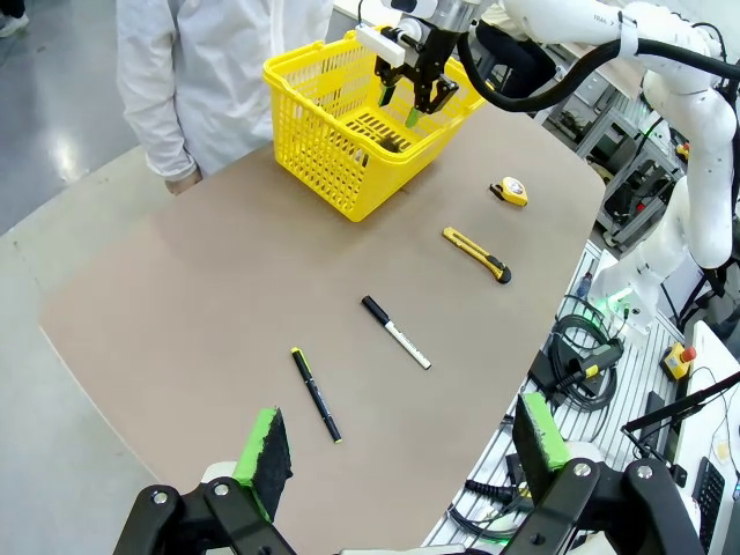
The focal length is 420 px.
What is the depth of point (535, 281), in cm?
74.8
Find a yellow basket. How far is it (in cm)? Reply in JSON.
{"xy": [330, 121], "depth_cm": 50.0}
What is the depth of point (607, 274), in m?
0.958
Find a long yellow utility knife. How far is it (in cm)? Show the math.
Position in the image: (502, 274)
Edges: (447, 227), (510, 280)
Span in the image = √((510 - 447)² + (280 - 227)²) = 82 px
Physical span ≈ 14.6 cm
Distance = focal length × physical span / span in the image = 420 × 14.6 / 82 = 74.8 cm
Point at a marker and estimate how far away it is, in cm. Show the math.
Position in the image: (371, 305)
Edges: (364, 297), (428, 367)
Span in the image = √((428 - 364)² + (367 - 297)²) = 95 px
Physical span ≈ 13.7 cm
Distance = focal length × physical span / span in the image = 420 × 13.7 / 95 = 60.6 cm
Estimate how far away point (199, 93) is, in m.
0.678
